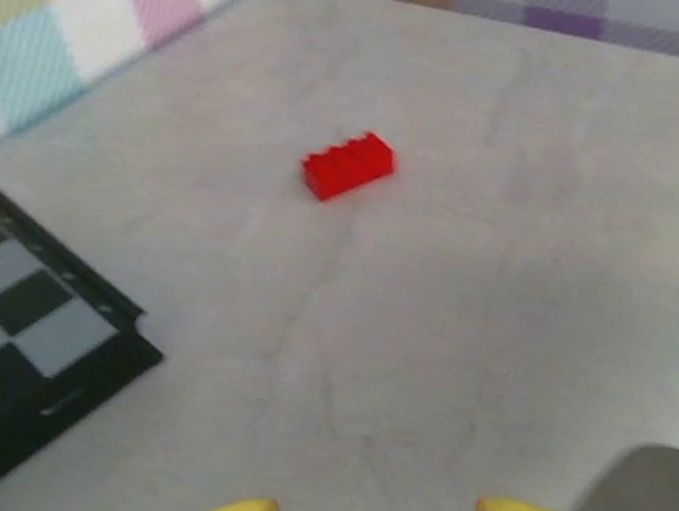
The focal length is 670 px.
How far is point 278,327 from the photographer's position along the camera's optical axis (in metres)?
0.40

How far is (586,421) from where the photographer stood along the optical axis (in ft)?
1.10

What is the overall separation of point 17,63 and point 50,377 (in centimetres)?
36.8

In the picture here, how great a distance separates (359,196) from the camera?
0.49 m

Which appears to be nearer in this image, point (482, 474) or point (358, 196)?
point (482, 474)

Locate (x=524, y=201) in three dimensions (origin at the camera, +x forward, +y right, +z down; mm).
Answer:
(467, 131, -38)

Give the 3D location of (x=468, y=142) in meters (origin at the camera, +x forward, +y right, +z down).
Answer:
(0.527, 0.103, -0.089)

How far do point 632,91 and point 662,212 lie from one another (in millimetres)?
162

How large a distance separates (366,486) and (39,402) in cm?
16.9

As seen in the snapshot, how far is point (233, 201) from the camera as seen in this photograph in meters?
0.50

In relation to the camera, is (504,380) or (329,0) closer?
(504,380)

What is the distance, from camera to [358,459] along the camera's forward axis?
1.092ft

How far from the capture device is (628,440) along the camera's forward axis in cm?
32.4

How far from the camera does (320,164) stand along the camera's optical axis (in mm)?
487

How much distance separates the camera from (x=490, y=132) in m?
0.54

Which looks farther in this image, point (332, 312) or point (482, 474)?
point (332, 312)

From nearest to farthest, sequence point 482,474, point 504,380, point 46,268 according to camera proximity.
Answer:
point 482,474, point 504,380, point 46,268

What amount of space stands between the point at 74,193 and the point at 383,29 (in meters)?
0.35

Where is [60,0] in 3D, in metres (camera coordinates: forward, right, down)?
(0.614, -0.248, -0.227)

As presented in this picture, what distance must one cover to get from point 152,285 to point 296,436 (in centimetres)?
15.6

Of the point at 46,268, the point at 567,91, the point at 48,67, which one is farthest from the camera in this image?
the point at 48,67

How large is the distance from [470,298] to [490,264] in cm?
3.3

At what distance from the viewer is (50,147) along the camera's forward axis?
57.7 cm
